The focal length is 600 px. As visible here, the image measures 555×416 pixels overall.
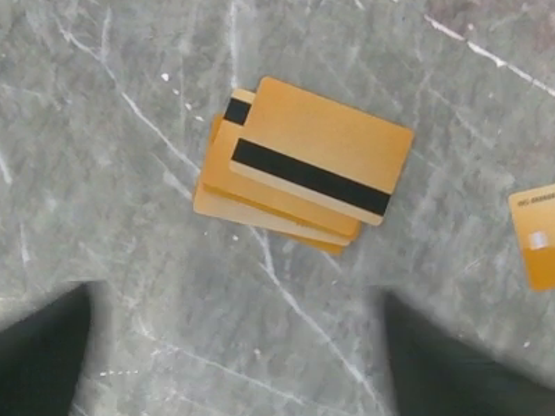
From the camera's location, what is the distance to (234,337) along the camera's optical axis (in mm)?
319

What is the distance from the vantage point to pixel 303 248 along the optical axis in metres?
0.323

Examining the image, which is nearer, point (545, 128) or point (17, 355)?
point (17, 355)

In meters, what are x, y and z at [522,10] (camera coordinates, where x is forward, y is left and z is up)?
(0.333, -0.133, 0.107)

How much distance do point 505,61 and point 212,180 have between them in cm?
17.1

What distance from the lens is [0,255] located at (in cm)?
32.0

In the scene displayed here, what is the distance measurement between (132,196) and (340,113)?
0.120 meters

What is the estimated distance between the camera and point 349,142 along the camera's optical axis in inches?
12.60

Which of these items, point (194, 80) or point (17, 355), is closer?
point (17, 355)

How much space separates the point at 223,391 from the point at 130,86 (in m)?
0.172

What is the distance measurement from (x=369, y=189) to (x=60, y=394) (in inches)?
8.71

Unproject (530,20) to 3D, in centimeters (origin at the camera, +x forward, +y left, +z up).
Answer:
(33.3, -13.8, 10.2)

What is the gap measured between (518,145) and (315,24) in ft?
0.419

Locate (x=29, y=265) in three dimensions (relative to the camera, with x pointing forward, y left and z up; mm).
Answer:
(320, 134, -31)

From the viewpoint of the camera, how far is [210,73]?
32.9cm

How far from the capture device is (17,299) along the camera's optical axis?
12.54 inches

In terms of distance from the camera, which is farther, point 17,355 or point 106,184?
point 106,184

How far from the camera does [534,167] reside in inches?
12.89

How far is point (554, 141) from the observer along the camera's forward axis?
0.328 meters

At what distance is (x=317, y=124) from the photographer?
0.321 m

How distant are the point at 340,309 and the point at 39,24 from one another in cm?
22.6
